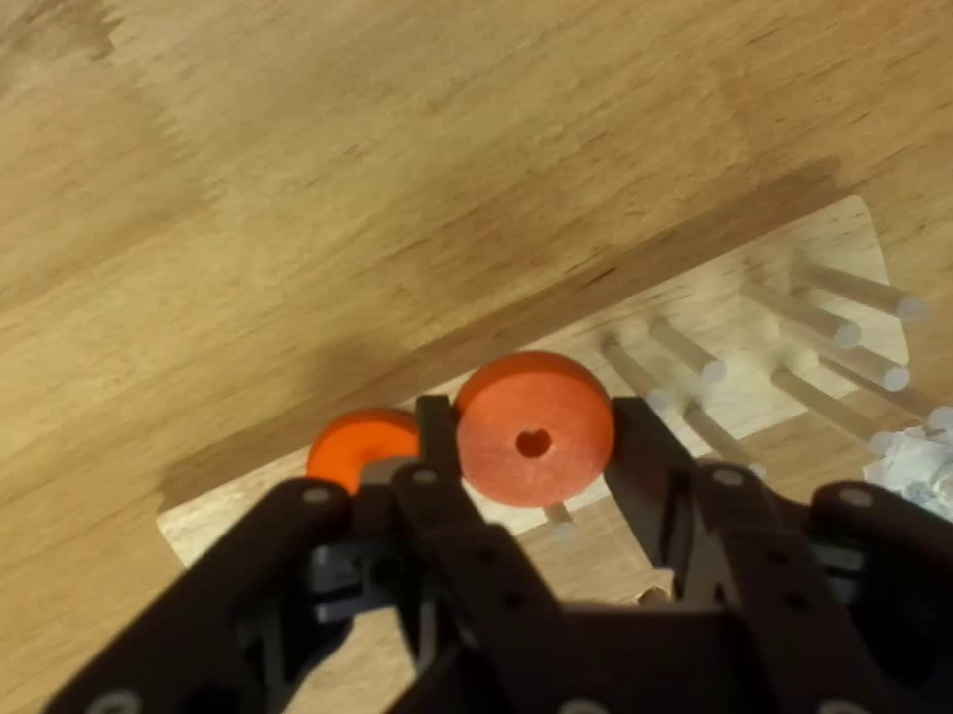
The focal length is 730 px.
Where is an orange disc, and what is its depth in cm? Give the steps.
Location: (534, 405)
Endpoints: (533, 352), (537, 505)
Apparent span = sqrt((537 - 533)^2 + (505 - 352)^2) = 153 px
Real span: about 3.5 cm
Depth = focal length * real span / apparent span = 730 * 3.5 / 153 = 16.7 cm
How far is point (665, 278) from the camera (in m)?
0.196
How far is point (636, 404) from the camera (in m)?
0.159
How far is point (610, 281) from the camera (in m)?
0.206
